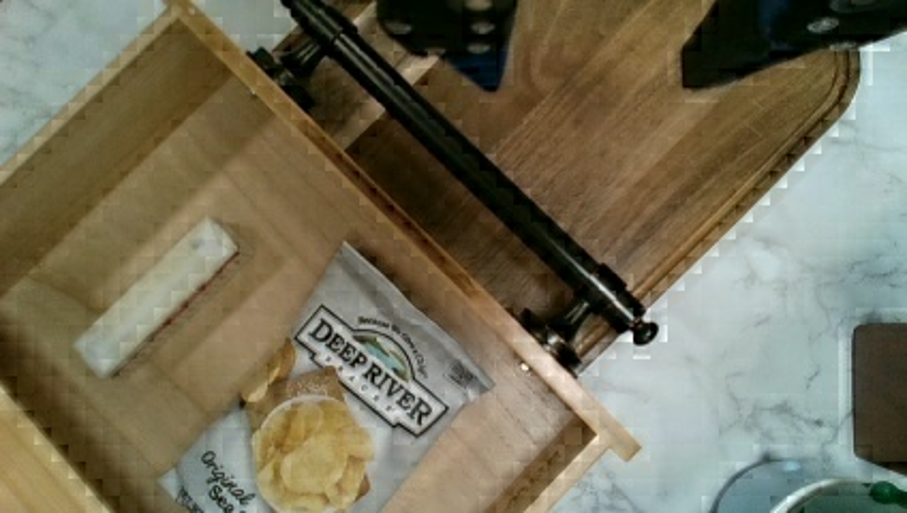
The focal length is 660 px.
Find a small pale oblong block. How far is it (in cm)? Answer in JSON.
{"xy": [157, 298], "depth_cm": 40.8}
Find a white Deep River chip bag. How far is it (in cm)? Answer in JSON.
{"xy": [341, 417], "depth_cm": 39.1}
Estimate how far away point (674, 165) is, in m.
0.45
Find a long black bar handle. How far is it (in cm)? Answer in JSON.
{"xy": [471, 172], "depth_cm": 38.6}
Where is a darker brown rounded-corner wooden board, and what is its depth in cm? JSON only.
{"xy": [664, 159], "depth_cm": 45.0}
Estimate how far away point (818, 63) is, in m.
0.45
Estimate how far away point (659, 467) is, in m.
0.43
